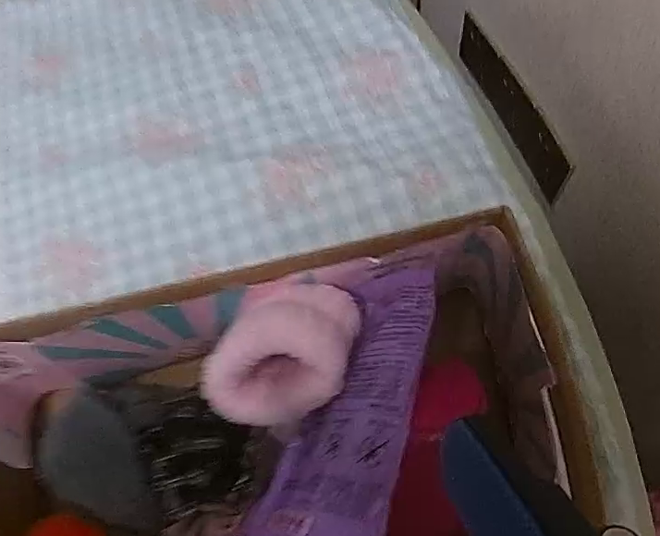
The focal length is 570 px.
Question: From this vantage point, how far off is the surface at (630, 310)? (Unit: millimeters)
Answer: roughly 541 mm

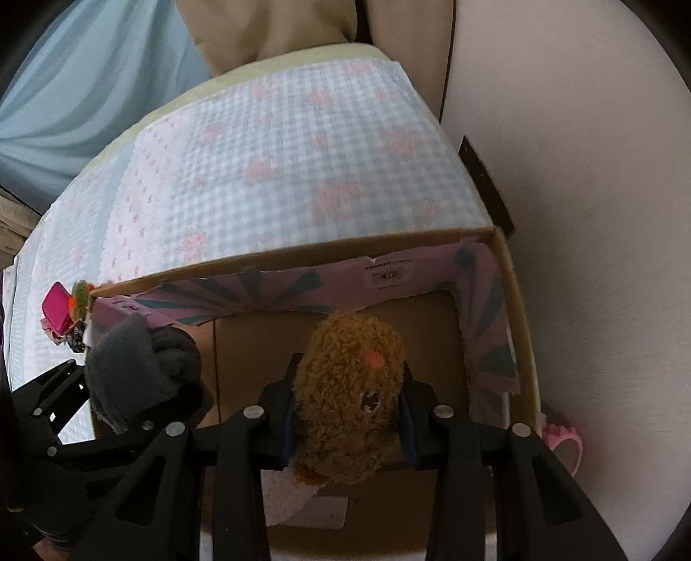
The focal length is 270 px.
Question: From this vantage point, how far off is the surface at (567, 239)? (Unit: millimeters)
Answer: roughly 273 mm

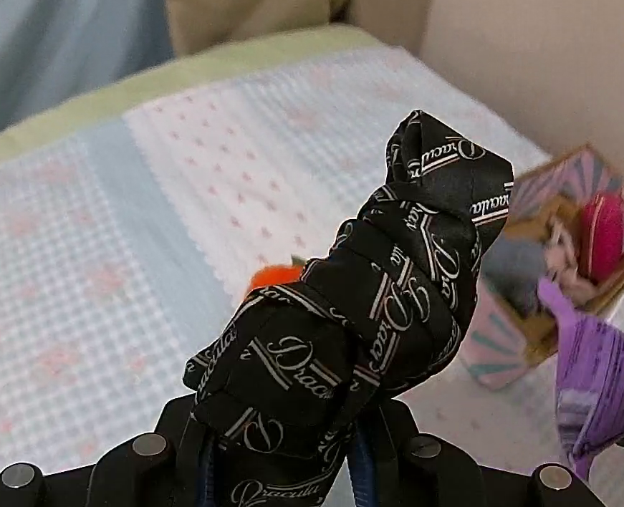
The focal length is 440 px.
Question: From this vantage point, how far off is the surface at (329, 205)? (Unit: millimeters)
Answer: roughly 549 mm

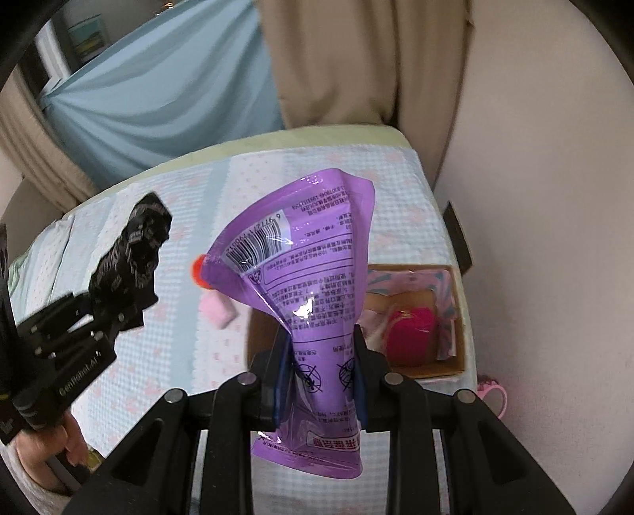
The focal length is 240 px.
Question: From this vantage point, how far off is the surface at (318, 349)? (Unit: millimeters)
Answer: roughly 93 mm

